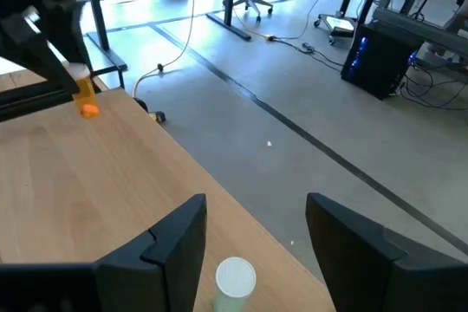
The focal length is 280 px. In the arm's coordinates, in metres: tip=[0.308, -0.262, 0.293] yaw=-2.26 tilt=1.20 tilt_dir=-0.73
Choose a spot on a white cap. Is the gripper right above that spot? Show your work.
White cap: pixel (235, 274)
Where the gripper would land: (235, 297)
Error right in the image ≈ 0.000 m
Error up in the image ≈ 0.014 m
Image right, in the arm's axes = (cos(yaw), sin(yaw)) = (cos(-2.26), sin(-2.26)) = (-0.636, -0.772)
Image up, in the arm's axes = (-sin(yaw), cos(yaw)) = (0.772, -0.636)
Move = error right × image right + error up × image up = 0.000 × (-0.636, -0.772) + 0.014 × (0.772, -0.636) = (0.011, -0.009) m
Goal = tip + move = (0.308, -0.262) + (0.011, -0.009) = (0.319, -0.271) m
Distance to move = √(0.011² + (-0.009)²) = 0.014 m
Lined up (within 0.02 m)? 0.014 < 0.02, so yes
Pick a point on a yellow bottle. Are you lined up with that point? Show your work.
Yellow bottle: pixel (79, 72)
Where the gripper would land: (235, 297)
Error right in the image ≈ -0.185 m
Error up in the image ≈ 0.239 m
Image right, in the arm's axes = (cos(yaw), sin(yaw)) = (cos(-2.26), sin(-2.26)) = (-0.636, -0.772)
Image up, in the arm's axes = (-sin(yaw), cos(yaw)) = (0.772, -0.636)
Move = error right × image right + error up × image up = -0.185 × (-0.636, -0.772) + 0.239 × (0.772, -0.636) = (0.302, -0.009) m
Goal = tip + move = (0.308, -0.262) + (0.302, -0.009) = (0.610, -0.271) m
Distance to move = √(0.302² + (-0.009)²) = 0.302 m
Lined up (within 0.02 m)? 0.302 ≥ 0.02, so no
